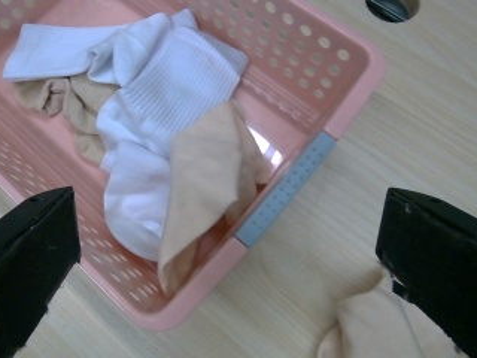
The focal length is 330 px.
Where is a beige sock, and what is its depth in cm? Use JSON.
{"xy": [218, 164], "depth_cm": 19.5}
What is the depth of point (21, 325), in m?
0.066
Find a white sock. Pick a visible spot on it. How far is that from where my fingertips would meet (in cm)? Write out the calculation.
Where the fingertips would meet: pixel (224, 197), depth ≈ 11.2 cm
White sock: pixel (137, 190), depth ≈ 23.9 cm
Forward = object depth − fingertip depth = 23.9 − 11.2 = 12.7 cm
Right of the fingertips ≈ -5.4 cm
Down from the fingertips ≈ 0.2 cm
Straight-line distance = √(forward² + right² + down²) = √(12.7² + (-5.4)² + 0.2²) = 13.8 cm
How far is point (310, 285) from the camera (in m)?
0.240
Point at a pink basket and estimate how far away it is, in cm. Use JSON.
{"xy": [315, 72], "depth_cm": 24.0}
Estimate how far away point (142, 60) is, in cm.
25.2
